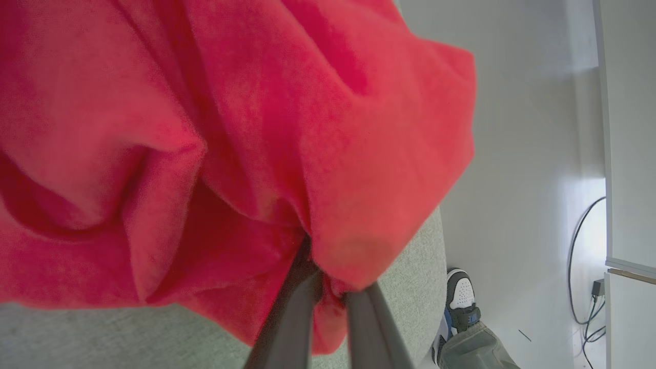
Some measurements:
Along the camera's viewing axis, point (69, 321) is 9 centimetres out.
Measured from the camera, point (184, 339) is 11 centimetres away.
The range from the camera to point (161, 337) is 11 centimetres.
